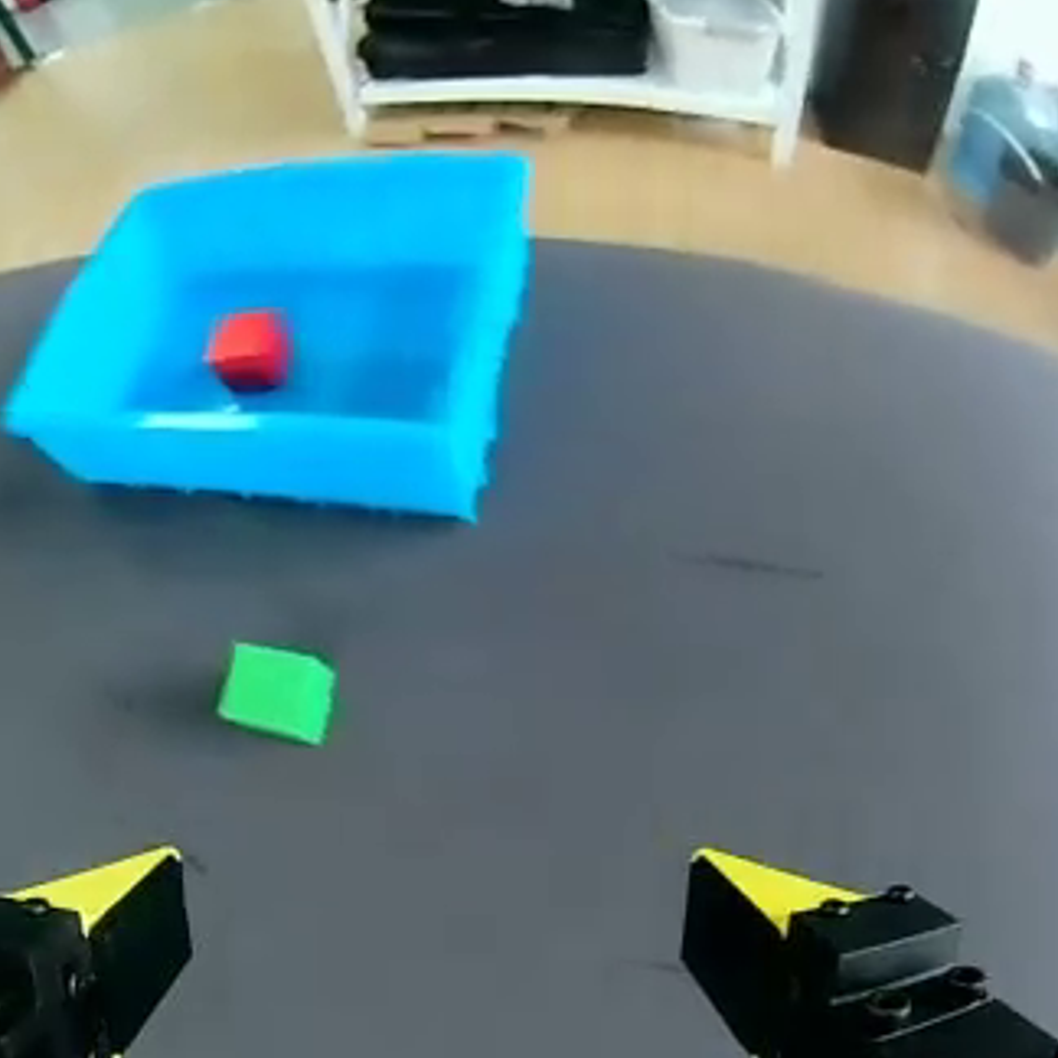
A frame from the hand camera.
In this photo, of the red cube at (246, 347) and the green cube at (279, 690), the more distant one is the red cube.
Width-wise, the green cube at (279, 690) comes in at 4.1 cm.
